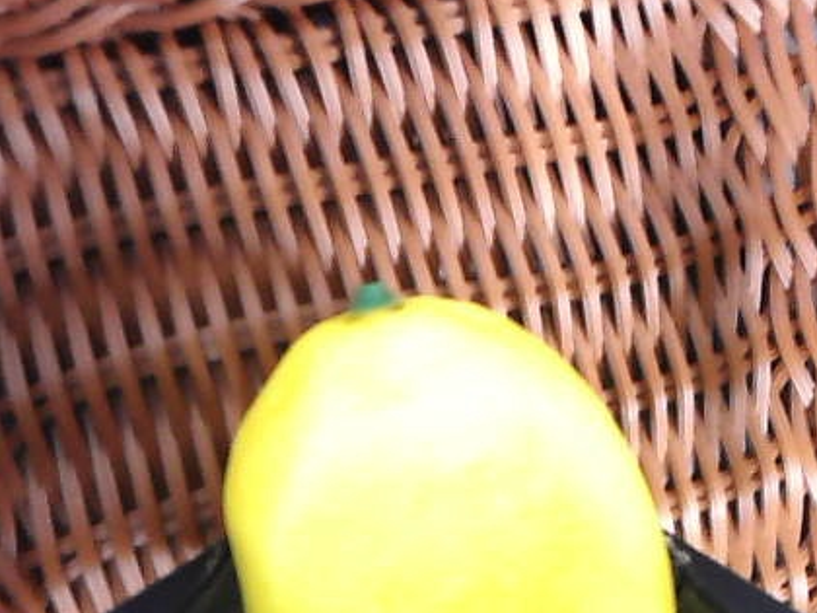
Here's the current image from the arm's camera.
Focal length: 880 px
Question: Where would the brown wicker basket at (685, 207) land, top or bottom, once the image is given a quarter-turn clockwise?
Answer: bottom

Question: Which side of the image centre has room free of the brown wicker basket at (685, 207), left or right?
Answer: left

